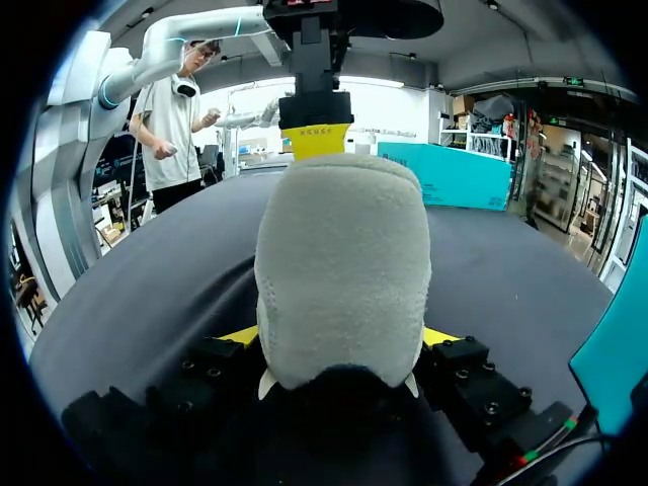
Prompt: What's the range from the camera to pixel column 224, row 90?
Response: ~317.7 cm

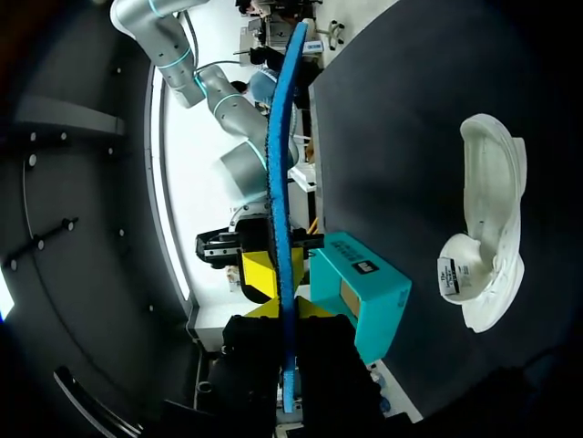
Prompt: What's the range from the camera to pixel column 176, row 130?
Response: ~248.4 cm

